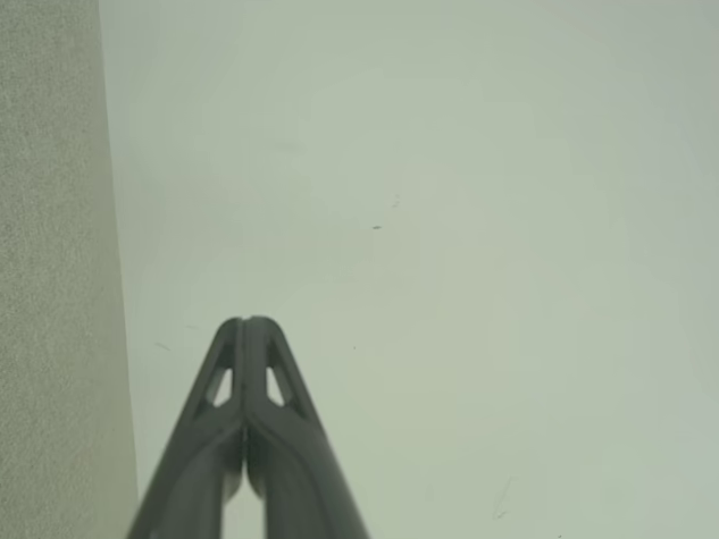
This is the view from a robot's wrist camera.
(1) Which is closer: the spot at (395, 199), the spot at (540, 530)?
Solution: The spot at (395, 199) is the nearer one.
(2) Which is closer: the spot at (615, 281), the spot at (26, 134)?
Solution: The spot at (26, 134) is the nearer one.
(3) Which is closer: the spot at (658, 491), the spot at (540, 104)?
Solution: The spot at (540, 104) is the nearer one.
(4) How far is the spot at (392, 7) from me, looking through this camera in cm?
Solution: Estimated at 51.8 centimeters.
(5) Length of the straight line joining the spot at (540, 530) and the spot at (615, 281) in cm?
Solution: The distance is about 37.8 centimeters.
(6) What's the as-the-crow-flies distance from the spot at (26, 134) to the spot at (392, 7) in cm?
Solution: It comes to 41.7 centimeters.
